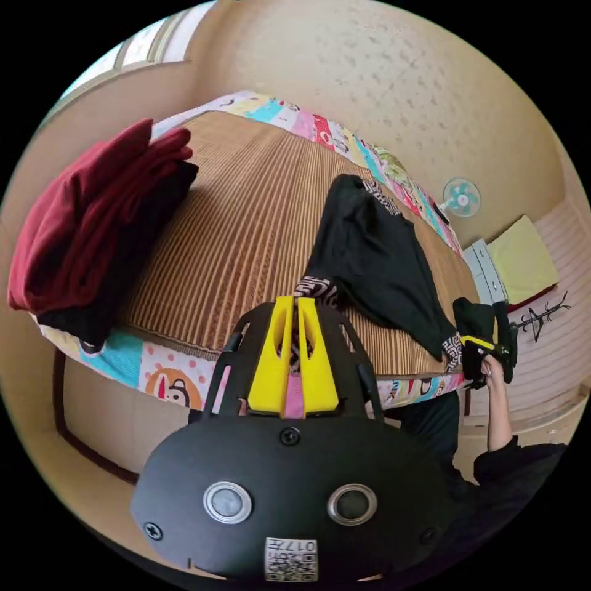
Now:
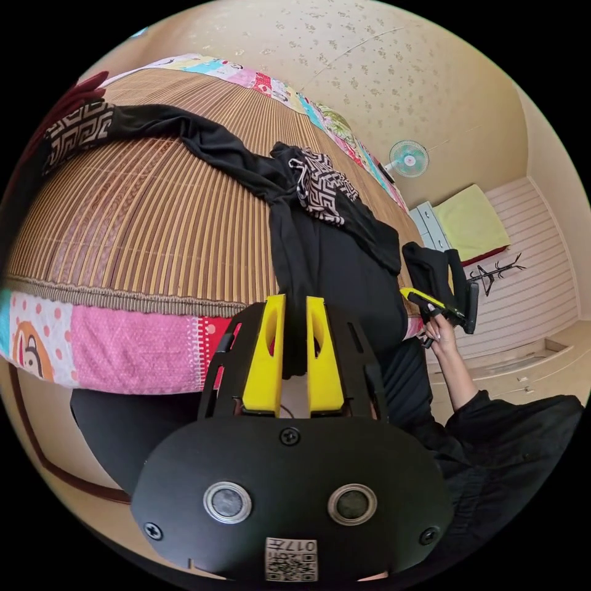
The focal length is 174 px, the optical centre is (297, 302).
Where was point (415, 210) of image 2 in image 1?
[470, 248]
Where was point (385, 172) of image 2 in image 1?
[440, 213]
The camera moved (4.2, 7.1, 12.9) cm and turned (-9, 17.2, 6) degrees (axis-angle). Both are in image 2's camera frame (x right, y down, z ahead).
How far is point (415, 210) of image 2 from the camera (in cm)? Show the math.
Match in image 1: (470, 248)
Lens distortion: too large to triangulate
Estimated depth ~ 203.0 cm
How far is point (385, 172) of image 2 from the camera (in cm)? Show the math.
Match in image 1: (440, 213)
Lens distortion: too large to triangulate
Estimated depth ~ 125.9 cm
